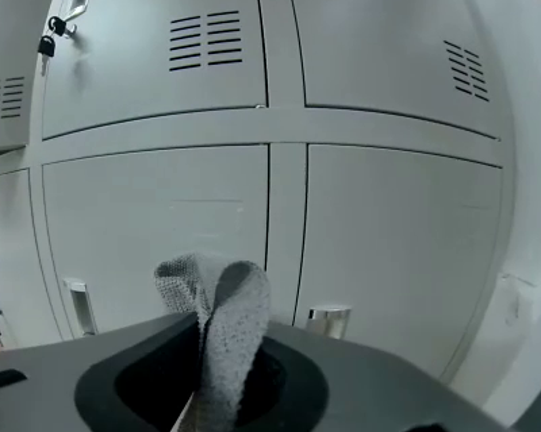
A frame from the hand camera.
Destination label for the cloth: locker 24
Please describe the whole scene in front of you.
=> I'm facing a bank of pale grey lockers, with vents in the upper doors and shiny handles on some of the lower ones. A piece of grey, textured cloth is held in my gripper at the bottom of the view. Keys hang from a lock at the upper left, and there's a white wall on the right.
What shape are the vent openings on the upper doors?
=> Thin horizontal slots
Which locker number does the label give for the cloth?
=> Locker 24
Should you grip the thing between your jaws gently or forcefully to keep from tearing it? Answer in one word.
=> Gently
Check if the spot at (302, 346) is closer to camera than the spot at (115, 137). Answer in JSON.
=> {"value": true}
